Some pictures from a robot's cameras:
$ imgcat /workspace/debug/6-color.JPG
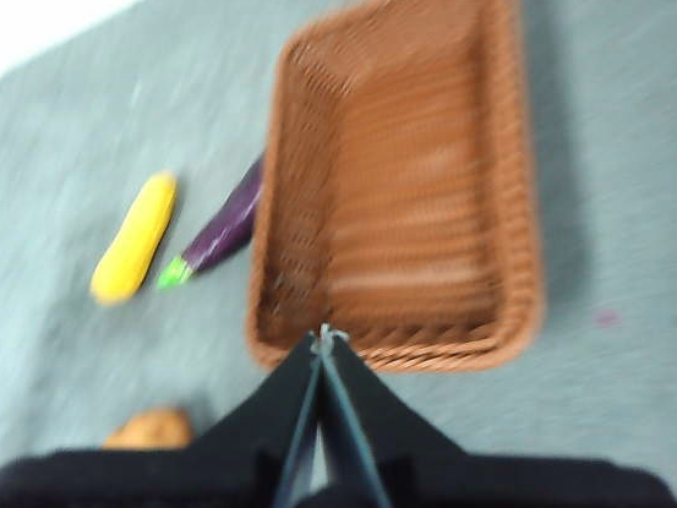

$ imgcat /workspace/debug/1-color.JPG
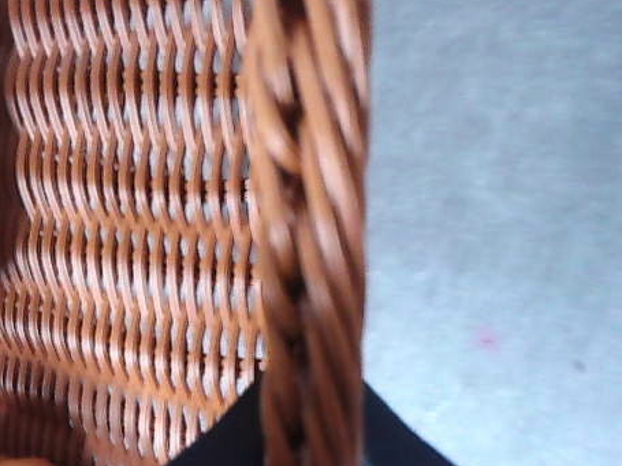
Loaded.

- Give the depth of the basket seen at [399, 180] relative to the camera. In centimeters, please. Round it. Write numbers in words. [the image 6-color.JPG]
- forty-two centimetres
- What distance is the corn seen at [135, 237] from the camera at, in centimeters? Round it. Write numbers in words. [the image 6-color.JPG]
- fifty-four centimetres
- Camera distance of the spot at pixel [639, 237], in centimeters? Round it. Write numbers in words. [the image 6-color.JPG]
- thirty-four centimetres
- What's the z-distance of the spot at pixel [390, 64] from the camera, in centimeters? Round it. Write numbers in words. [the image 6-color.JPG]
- forty-four centimetres
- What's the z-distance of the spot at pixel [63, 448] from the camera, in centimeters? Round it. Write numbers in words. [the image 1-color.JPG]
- twenty-one centimetres
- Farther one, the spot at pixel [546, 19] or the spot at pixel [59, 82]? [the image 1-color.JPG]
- the spot at pixel [546, 19]
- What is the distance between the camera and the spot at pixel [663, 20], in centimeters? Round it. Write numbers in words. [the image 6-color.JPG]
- thirty-eight centimetres
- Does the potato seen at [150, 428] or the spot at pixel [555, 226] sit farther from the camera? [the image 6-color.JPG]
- the potato seen at [150, 428]
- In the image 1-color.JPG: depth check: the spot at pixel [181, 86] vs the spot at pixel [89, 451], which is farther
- the spot at pixel [89, 451]
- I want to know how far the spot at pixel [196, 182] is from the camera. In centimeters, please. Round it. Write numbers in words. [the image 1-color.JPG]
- seventeen centimetres
